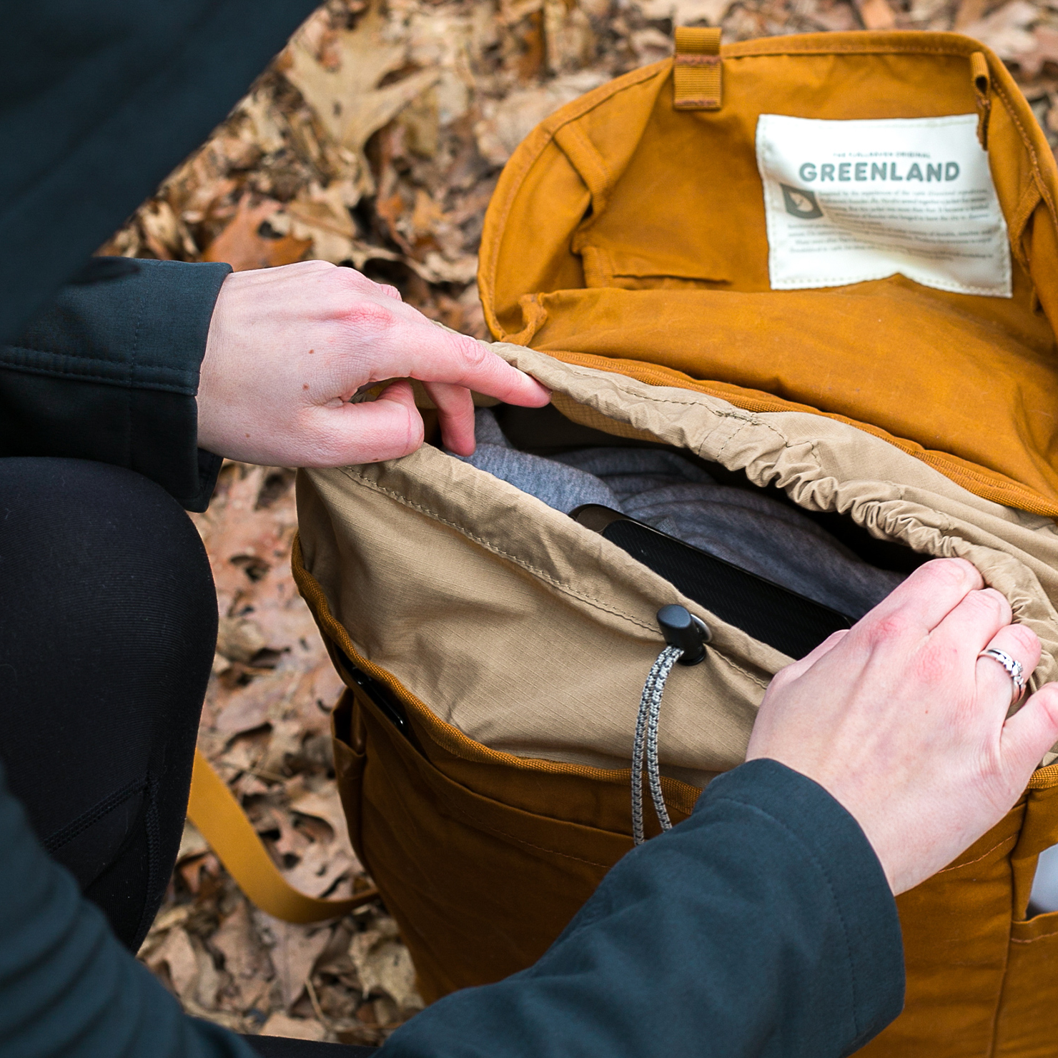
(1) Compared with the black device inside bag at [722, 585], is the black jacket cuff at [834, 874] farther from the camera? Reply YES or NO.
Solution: NO.
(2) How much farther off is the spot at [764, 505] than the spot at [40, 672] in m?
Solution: 0.138
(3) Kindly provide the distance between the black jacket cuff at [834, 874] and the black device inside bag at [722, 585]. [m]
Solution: 0.190
